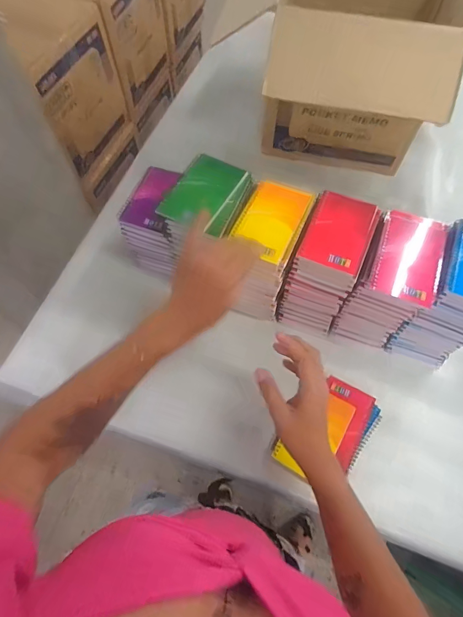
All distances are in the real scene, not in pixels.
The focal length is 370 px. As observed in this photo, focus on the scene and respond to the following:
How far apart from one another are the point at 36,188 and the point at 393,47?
29.50 inches

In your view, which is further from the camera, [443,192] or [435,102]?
[443,192]

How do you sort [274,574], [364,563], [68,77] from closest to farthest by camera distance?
[274,574] → [364,563] → [68,77]

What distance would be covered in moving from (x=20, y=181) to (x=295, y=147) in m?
0.602

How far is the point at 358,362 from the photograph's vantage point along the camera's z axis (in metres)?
0.635

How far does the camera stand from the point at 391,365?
656 millimetres

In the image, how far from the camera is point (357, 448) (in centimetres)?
58.3

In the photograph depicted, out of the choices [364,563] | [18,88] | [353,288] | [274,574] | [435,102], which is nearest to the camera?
[274,574]

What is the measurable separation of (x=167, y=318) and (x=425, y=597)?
1.323 meters

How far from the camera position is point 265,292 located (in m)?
0.646

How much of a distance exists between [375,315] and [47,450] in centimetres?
49.6

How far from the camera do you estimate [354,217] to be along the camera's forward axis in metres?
0.535

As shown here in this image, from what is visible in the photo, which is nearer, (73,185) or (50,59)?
(50,59)

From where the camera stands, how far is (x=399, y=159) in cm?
80.6

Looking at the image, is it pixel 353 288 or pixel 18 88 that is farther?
pixel 18 88

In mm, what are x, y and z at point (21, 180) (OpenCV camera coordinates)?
(-446, -272, 790)

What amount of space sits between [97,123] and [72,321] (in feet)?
1.803

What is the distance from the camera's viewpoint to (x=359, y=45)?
621mm

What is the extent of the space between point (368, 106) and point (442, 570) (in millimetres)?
1311

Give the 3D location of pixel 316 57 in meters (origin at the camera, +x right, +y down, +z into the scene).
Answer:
(0.141, -0.418, 0.621)

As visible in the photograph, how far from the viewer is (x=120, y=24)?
93.3 centimetres

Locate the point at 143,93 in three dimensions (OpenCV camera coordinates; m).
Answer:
(-0.270, -0.659, 1.143)

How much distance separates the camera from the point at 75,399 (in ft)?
1.317
